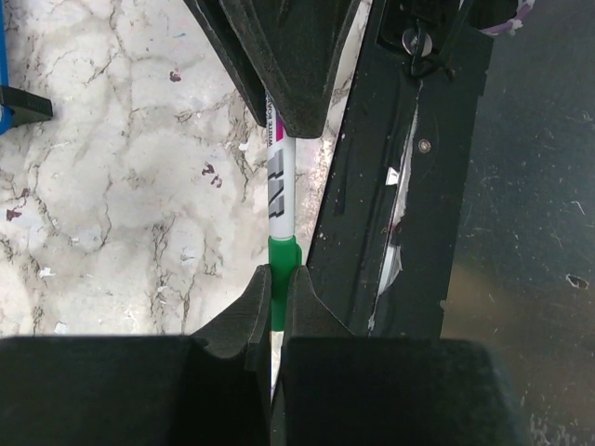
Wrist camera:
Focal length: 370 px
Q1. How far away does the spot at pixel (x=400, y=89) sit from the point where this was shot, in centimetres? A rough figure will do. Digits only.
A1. 33

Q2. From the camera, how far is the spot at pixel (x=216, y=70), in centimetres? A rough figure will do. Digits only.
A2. 29

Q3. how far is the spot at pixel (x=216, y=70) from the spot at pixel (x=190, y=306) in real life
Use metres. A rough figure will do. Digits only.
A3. 0.19

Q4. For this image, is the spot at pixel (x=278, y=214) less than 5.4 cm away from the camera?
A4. No.

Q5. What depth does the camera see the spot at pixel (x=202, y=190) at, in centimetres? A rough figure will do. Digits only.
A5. 28

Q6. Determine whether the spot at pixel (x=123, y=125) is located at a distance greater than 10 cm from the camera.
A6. Yes.

